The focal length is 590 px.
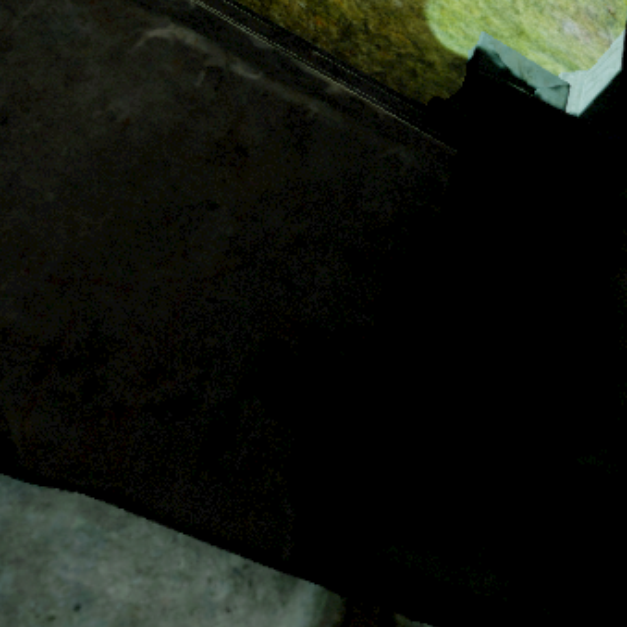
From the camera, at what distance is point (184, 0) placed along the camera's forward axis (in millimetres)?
1196

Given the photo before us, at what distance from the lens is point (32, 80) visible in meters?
0.91

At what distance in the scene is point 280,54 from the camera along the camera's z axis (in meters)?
1.21

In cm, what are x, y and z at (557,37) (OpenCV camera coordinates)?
(136, -154, 304)

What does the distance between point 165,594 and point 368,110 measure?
36.7 inches

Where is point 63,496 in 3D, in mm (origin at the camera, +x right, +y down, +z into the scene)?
(-267, 202, 736)

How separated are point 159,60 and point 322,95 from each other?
337 millimetres

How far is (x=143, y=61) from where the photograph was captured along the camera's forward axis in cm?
97

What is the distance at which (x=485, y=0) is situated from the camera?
116 inches

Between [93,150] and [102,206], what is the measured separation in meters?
0.09

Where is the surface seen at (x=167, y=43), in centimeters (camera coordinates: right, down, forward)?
(-22, -44, 100)

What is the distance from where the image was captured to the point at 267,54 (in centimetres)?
120

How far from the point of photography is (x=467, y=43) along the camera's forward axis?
2701 millimetres

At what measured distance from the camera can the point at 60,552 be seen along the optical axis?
0.71 meters

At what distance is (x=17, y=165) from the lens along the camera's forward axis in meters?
0.85

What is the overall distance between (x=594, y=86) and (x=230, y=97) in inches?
79.9
